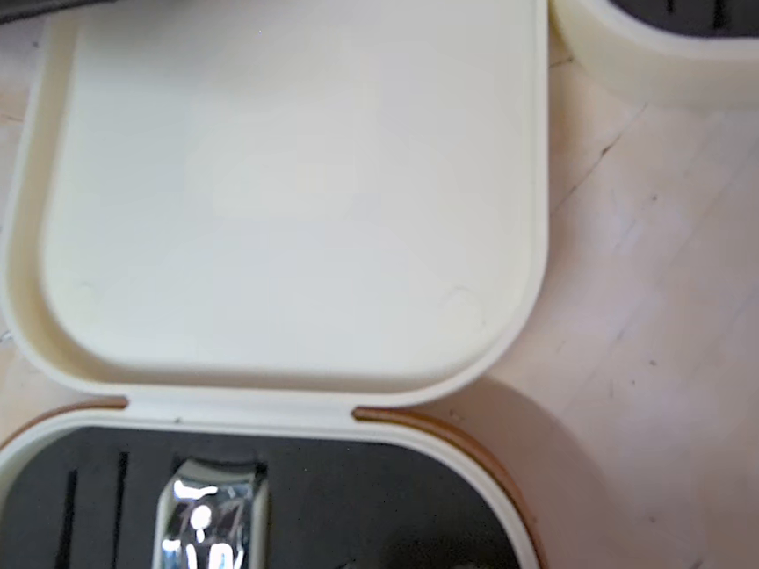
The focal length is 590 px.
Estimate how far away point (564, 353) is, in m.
0.115
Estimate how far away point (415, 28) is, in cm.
12.6
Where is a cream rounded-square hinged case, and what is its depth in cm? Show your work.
Pixel: (278, 219)
Endpoints: (5, 308), (532, 305)
Apparent size = √((532 − 5)² + (308 − 305)²) = 527 px
Real size ≈ 11.0 cm
Distance from the camera = focal length × real size / apparent size = 590 × 11.0 / 527 = 12.3 cm
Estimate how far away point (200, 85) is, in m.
0.128
